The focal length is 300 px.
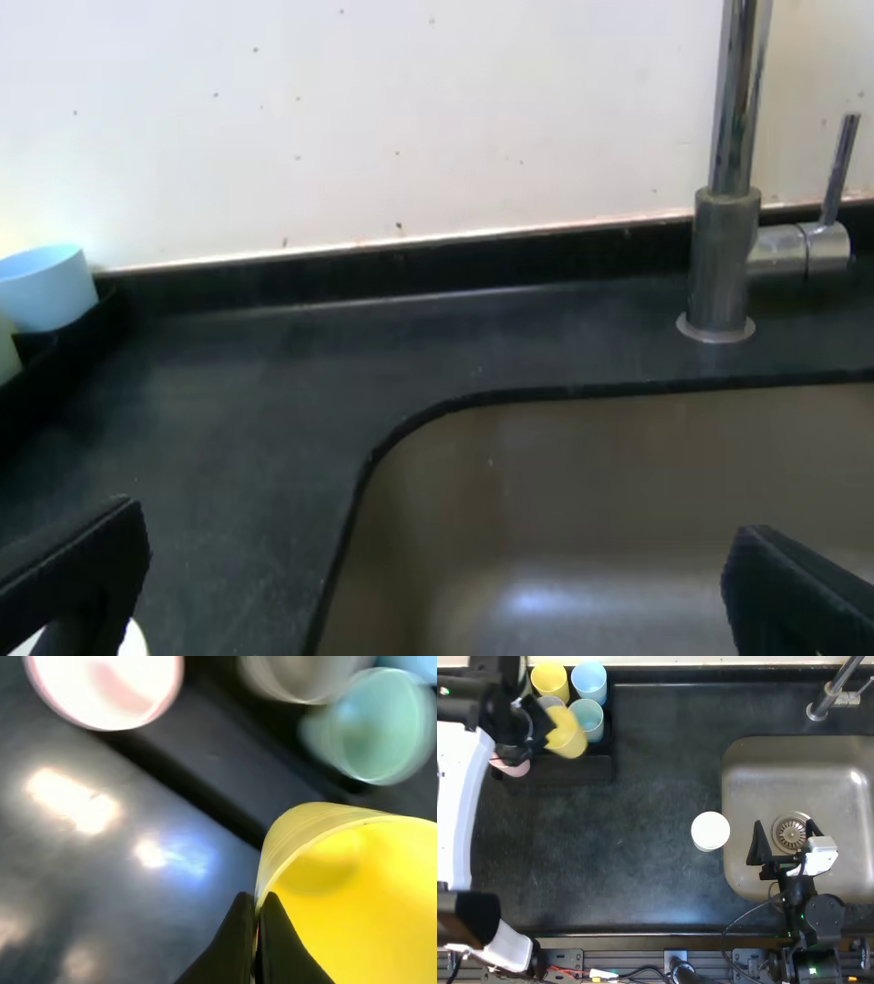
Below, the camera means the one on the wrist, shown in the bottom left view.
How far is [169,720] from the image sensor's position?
257 mm

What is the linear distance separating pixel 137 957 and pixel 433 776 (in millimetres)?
369

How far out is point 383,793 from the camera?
30.1cm

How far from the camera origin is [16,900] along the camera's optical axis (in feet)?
0.92

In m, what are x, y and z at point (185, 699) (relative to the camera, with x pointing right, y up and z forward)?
(-0.028, 0.103, 0.254)

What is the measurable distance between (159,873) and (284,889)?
0.16 meters

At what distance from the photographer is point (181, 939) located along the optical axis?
0.31 m

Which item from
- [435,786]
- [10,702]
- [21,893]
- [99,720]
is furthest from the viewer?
[435,786]

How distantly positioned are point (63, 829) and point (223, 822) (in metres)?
0.14

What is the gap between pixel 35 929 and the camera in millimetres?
288

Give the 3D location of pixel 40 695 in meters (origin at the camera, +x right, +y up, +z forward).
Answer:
(-0.139, 0.098, 0.242)

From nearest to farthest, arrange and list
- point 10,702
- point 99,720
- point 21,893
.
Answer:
point 99,720, point 10,702, point 21,893

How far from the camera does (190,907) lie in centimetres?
30.5

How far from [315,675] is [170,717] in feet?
0.43

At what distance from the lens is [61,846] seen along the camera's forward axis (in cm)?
27.3

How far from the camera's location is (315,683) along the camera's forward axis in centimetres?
25.2

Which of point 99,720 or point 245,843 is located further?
point 245,843

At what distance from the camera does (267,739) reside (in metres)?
0.27

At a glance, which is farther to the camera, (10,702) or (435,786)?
(435,786)

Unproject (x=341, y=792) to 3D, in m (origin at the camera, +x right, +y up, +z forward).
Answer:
(0.127, 0.029, 0.294)

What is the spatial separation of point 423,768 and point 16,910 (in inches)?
16.77

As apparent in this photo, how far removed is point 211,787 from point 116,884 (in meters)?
0.13

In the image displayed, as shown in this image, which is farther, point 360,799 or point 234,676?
point 360,799
